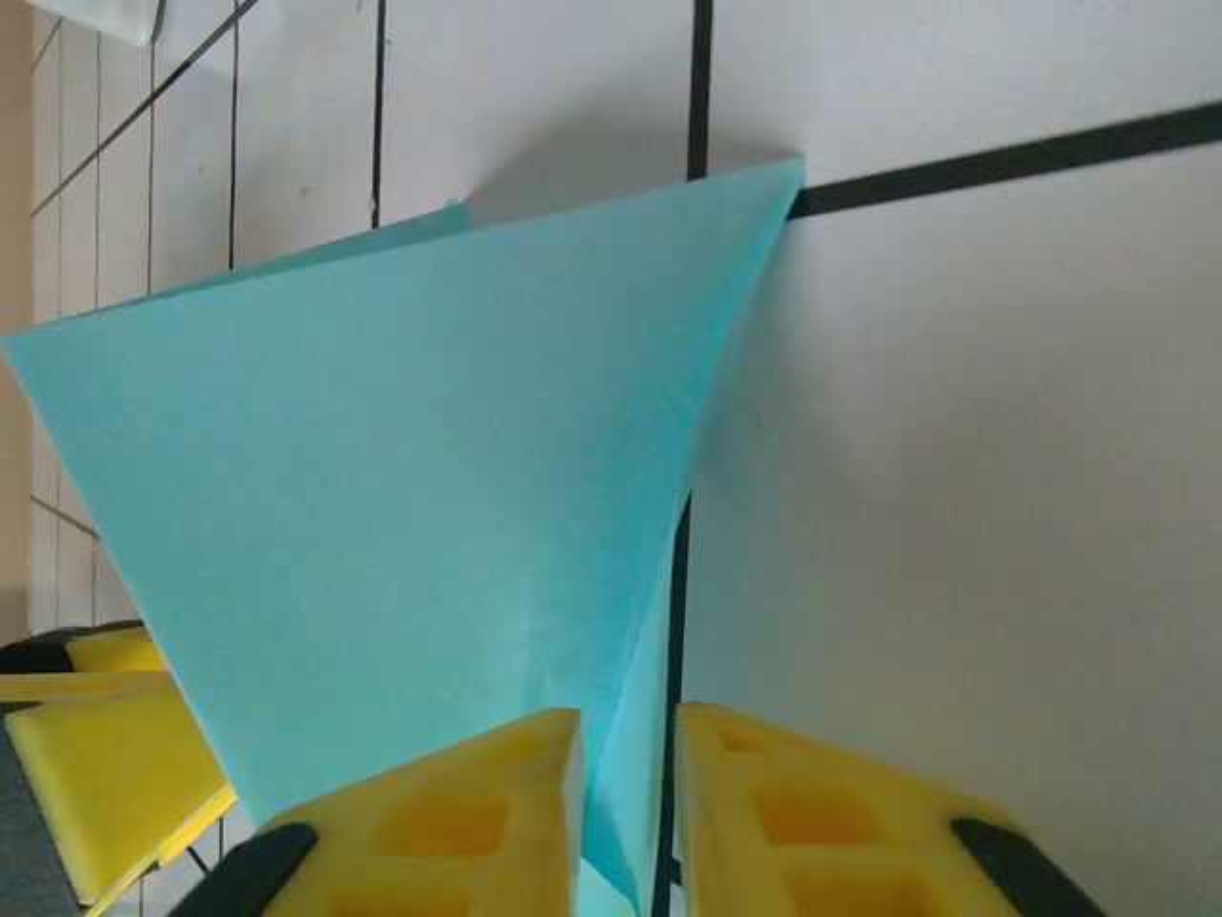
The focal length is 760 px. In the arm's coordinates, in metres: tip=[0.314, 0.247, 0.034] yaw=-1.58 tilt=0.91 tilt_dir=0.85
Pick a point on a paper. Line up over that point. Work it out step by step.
Paper: pixel (379, 478)
Where the gripper would land: (737, 710)
Offset right in the image ≈ -0.050 m
Offset up in the image ≈ 0.037 m
Image right, in the arm's axes = (cos(yaw), sin(yaw)) = (cos(-1.58), sin(-1.58)) = (-0.009, -1.000)
Image up, in the arm's axes = (-sin(yaw), cos(yaw)) = (1.000, -0.009)
Move = offset right × image right + offset up × image up = -0.050 × (-0.009, -1.000) + 0.037 × (1.000, -0.009) = (0.037, 0.050) m
Goal = tip + move = (0.314, 0.247) + (0.037, 0.050) = (0.351, 0.297) m
Distance to move = √(0.037² + 0.050²) = 0.062 m
Lined up already (within 0.02 m)? 0.062 ≥ 0.02, so no
